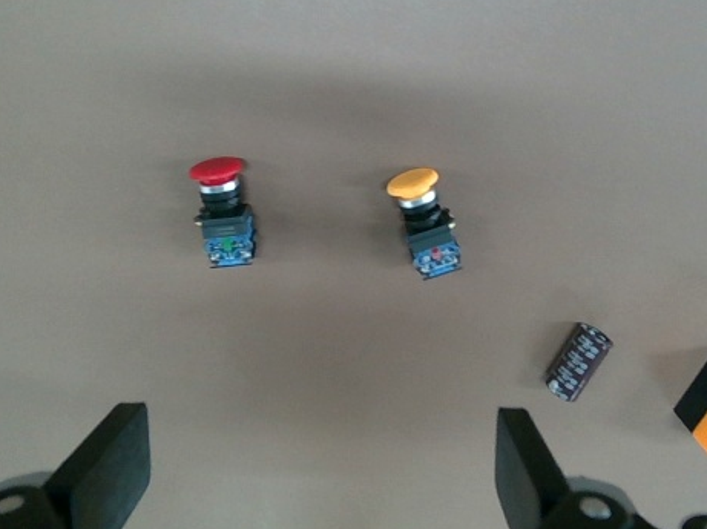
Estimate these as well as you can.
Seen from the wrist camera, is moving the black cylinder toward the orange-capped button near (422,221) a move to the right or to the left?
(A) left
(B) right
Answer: A
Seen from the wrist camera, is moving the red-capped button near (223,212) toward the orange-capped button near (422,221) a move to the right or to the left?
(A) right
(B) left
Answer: A
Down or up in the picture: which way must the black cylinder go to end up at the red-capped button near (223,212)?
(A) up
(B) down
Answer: A
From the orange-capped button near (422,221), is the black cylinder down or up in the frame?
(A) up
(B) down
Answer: B
